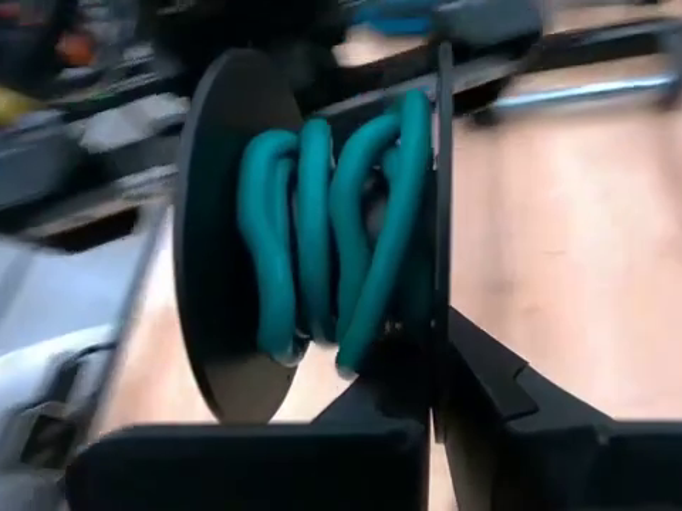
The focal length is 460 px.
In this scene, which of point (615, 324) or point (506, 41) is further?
point (615, 324)

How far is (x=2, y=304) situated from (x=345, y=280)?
255.0 centimetres

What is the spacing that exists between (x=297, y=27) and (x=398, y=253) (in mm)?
96

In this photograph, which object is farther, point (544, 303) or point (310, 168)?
point (544, 303)

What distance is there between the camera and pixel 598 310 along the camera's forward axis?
238mm

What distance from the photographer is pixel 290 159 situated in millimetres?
96

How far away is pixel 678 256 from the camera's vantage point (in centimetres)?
23.2

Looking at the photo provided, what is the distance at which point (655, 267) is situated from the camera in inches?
9.22

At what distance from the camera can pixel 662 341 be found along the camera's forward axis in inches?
8.51

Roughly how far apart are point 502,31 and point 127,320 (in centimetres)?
38.1

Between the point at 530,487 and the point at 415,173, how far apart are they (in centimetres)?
5.3

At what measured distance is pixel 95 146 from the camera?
0.145 metres

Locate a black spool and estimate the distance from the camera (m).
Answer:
[220, 243], 0.090 m

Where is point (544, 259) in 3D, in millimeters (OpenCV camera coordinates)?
(123, 2, 266)

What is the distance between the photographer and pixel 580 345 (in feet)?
0.766

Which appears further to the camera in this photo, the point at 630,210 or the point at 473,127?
the point at 473,127

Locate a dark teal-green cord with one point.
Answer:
(334, 226)

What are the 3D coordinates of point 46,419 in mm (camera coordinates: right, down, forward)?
(-203, 113, 334)

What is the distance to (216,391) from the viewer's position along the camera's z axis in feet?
0.285
